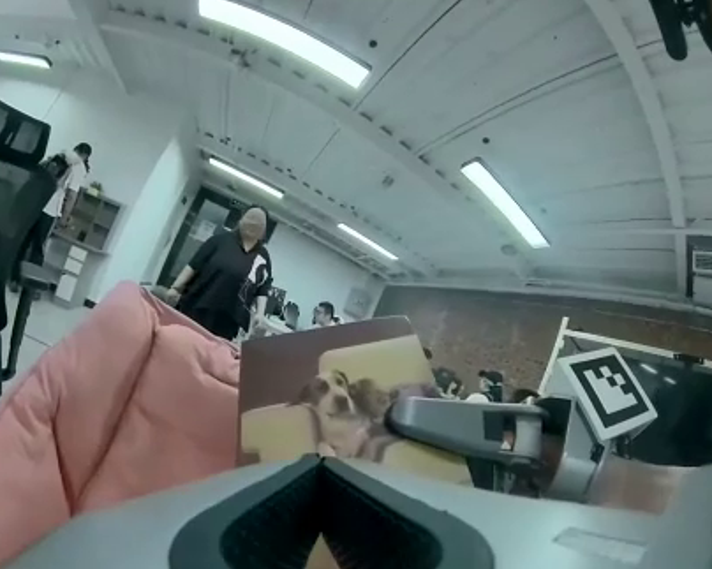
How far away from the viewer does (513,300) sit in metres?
4.034

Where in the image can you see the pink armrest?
(111, 409)

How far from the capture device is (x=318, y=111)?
7.963ft

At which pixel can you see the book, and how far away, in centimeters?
[342, 395], 19.7 centimeters

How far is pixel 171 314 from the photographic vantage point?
50.8 cm

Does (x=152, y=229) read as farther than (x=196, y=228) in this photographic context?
No

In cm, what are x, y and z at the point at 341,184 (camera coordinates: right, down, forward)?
(-21.0, -155.4, 407.1)

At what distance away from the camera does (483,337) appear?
4.151 metres

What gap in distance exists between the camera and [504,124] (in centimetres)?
200.9

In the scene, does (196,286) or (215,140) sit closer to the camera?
(196,286)

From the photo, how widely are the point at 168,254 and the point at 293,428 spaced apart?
18.971ft

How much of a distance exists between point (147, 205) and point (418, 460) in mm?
4136

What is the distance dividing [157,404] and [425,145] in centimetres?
303.0

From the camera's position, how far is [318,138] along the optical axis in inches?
125.01

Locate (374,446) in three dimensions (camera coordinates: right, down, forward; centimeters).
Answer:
(1.6, 11.6, 16.9)

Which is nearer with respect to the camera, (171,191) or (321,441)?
(321,441)

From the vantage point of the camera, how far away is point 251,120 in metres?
3.162

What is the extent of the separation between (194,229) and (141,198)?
84.92 inches

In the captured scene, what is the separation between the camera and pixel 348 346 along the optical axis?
232mm
